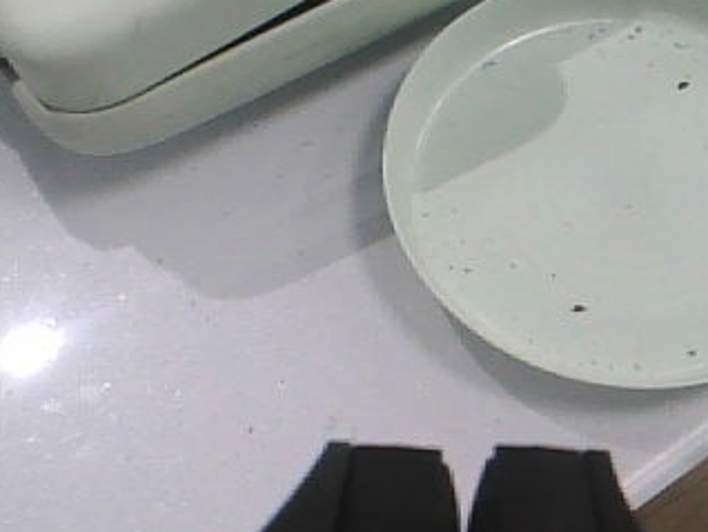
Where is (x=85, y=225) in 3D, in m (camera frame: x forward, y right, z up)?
(0.429, -0.101, 0.015)

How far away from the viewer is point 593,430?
372 mm

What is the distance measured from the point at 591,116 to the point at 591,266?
6.7cm

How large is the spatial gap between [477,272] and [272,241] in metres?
0.079

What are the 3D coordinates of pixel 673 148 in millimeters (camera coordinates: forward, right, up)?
(419, 125, 46)

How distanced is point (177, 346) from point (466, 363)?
0.342ft

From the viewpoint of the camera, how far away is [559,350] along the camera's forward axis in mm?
384

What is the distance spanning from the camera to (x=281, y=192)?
42.9cm

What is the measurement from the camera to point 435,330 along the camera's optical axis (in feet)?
1.303

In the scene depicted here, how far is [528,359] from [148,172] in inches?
6.66

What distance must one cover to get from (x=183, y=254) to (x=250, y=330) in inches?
1.64

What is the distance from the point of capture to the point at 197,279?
41.4 centimetres

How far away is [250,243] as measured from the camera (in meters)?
0.420

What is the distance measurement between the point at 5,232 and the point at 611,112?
0.238 metres

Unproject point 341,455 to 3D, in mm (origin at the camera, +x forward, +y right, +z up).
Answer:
(111, -1, -19)

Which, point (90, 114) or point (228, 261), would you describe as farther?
point (228, 261)

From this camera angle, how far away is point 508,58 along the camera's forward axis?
44.4 centimetres

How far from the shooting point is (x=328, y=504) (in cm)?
10.1

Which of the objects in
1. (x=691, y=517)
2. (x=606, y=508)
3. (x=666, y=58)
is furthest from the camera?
(x=691, y=517)

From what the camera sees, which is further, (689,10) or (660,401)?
(689,10)

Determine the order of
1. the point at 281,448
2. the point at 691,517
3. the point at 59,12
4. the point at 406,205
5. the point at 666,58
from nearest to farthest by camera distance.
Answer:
the point at 59,12 → the point at 281,448 → the point at 406,205 → the point at 666,58 → the point at 691,517

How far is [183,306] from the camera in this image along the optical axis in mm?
409
